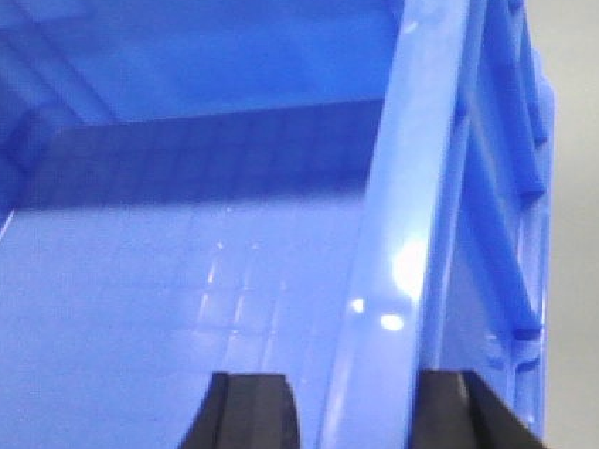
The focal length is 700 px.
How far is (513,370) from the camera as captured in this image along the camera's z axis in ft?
1.033

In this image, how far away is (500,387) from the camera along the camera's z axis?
293mm

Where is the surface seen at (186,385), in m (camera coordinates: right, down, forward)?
(-0.050, 0.071, 0.314)

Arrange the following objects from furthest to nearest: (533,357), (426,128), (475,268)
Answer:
1. (533,357)
2. (475,268)
3. (426,128)

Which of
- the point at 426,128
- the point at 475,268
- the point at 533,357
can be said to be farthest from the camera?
the point at 533,357

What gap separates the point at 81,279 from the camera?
0.375 metres

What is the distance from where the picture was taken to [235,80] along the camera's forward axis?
1.262ft

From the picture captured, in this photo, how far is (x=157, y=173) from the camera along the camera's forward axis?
0.394 metres

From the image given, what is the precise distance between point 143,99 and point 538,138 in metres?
0.228

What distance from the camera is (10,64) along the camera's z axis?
0.415 metres

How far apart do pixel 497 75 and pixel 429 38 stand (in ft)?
0.263

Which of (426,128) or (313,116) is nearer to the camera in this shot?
(426,128)

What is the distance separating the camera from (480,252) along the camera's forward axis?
0.672 feet

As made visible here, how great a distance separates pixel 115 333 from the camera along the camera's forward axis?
13.61 inches

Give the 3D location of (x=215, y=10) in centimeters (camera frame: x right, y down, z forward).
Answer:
(-3.8, -9.9, 33.2)

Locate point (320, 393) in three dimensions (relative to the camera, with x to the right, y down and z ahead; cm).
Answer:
(1.0, 8.1, 33.8)

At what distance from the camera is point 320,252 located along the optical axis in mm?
335

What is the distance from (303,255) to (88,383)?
0.380 feet

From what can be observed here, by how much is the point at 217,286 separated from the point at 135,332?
4.6 centimetres

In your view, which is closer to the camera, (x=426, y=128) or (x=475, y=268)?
(x=426, y=128)

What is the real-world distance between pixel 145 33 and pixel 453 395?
31.0 centimetres

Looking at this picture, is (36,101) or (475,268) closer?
(475,268)

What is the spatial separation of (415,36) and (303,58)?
0.207m
